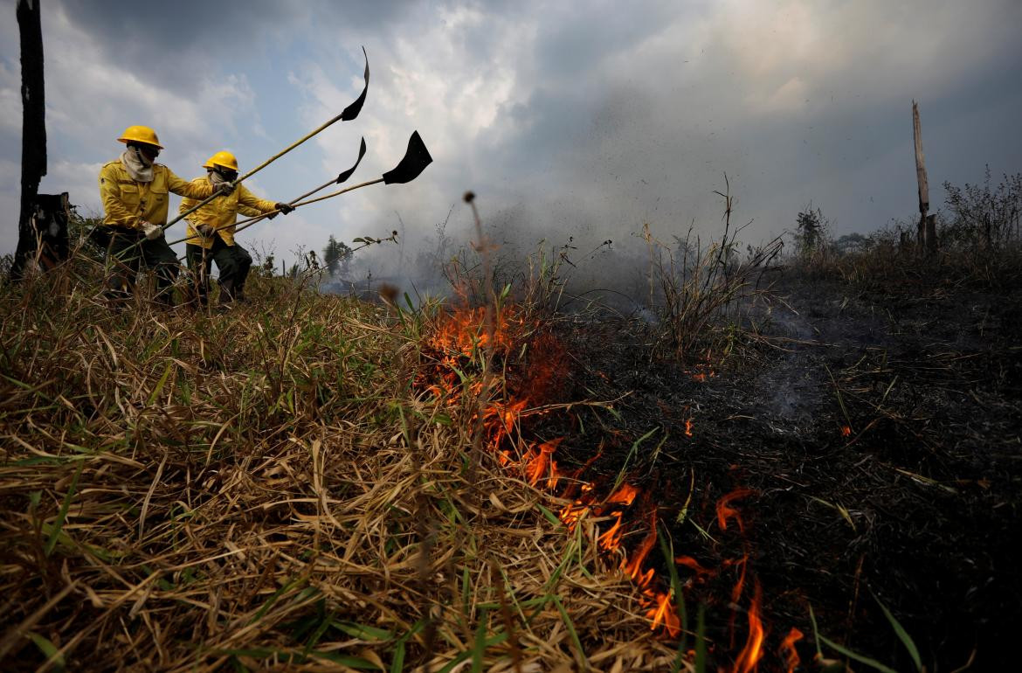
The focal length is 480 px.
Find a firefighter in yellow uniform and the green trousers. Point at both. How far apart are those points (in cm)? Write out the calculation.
Firefighter in yellow uniform: at (140, 211), depth ≈ 380.2 cm
Green trousers: at (224, 266), depth ≈ 436.8 cm
Offset in the image plane ≈ 48.1 cm
Depth offset = 436.8 - 380.2 = 56.6 cm
Total distance = sqrt(offset in the image plane^2 + depth offset^2) = sqrt(48.1^2 + 56.6^2) = 74.3 cm
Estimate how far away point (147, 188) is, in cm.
382.2
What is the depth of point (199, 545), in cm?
153.0
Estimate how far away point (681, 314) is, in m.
2.662
